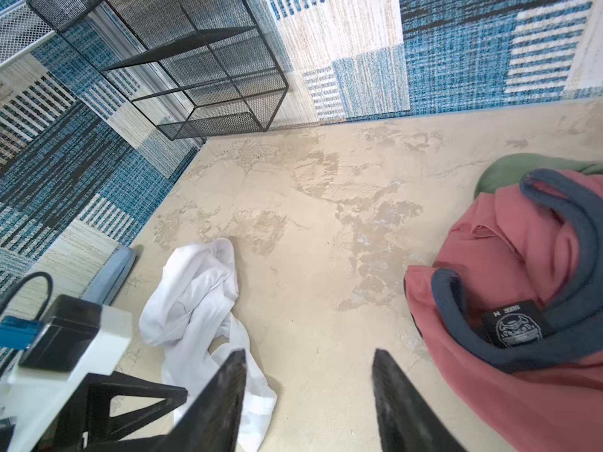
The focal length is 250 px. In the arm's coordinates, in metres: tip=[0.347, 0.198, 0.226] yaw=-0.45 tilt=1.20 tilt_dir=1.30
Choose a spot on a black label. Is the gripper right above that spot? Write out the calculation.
Black label: at (515, 325)
Going straight down, the gripper lands at: (396, 416)
Offset right in the picture ≈ 0.107 m
Offset up in the picture ≈ 0.043 m
Picture right, in the arm's axes = (cos(yaw), sin(yaw)) = (cos(-0.45), sin(-0.45)) = (0.900, -0.435)
Picture up, in the arm's axes = (-sin(yaw), cos(yaw)) = (0.435, 0.900)
Move = offset right × picture right + offset up × picture up = 0.107 × (0.900, -0.435) + 0.043 × (0.435, 0.900) = (0.115, -0.008) m
New position = tip + move = (0.347, 0.198) + (0.115, -0.008) = (0.462, 0.190) m
Distance to move = √(0.115² + (-0.008)²) = 0.115 m
Lined up (within 0.02 m)? 0.115 ≥ 0.02, so no
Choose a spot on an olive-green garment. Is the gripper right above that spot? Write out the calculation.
Olive-green garment: at (505, 171)
Going straight down, the gripper lands at: (396, 416)
Offset right in the picture ≈ 0.181 m
Offset up in the picture ≈ 0.218 m
Picture right, in the arm's axes = (cos(yaw), sin(yaw)) = (cos(-0.45), sin(-0.45)) = (0.900, -0.435)
Picture up, in the arm's axes = (-sin(yaw), cos(yaw)) = (0.435, 0.900)
Move = offset right × picture right + offset up × picture up = 0.181 × (0.900, -0.435) + 0.218 × (0.435, 0.900) = (0.258, 0.117) m
New position = tip + move = (0.347, 0.198) + (0.258, 0.117) = (0.605, 0.315) m
Distance to move = √(0.258² + 0.117²) = 0.283 m
Lined up (within 0.02 m)? 0.283 ≥ 0.02, so no
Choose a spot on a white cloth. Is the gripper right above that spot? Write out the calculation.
White cloth: at (186, 316)
Going straight down, the gripper lands at: (396, 416)
Offset right in the picture ≈ -0.262 m
Offset up in the picture ≈ 0.117 m
Picture right, in the arm's axes = (cos(yaw), sin(yaw)) = (cos(-0.45), sin(-0.45)) = (0.900, -0.435)
Picture up, in the arm's axes = (-sin(yaw), cos(yaw)) = (0.435, 0.900)
Move = offset right × picture right + offset up × picture up = -0.262 × (0.900, -0.435) + 0.117 × (0.435, 0.900) = (-0.185, 0.219) m
New position = tip + move = (0.347, 0.198) + (-0.185, 0.219) = (0.162, 0.417) m
Distance to move = √((-0.185)² + 0.219²) = 0.287 m
Lined up (within 0.02 m)? 0.287 ≥ 0.02, so no
